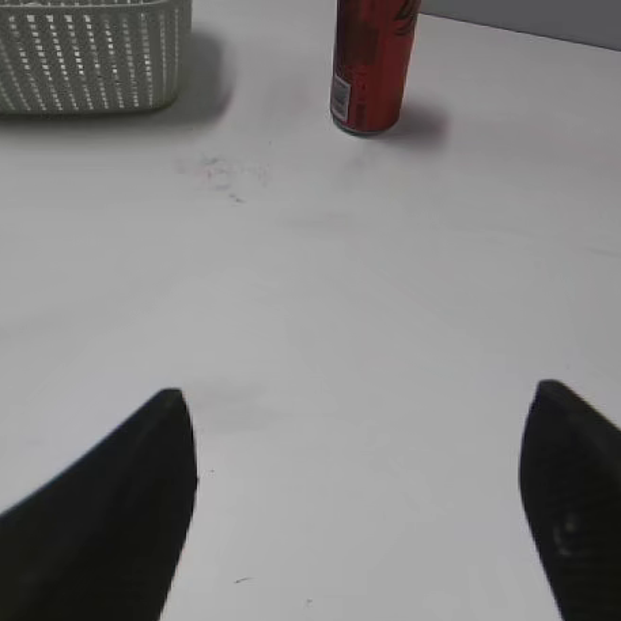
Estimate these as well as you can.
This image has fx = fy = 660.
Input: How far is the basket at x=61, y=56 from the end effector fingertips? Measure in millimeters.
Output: 413 mm from the fingertips.
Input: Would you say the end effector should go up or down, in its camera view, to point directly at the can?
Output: Move up in the image.
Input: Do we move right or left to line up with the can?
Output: For the can, it's right.
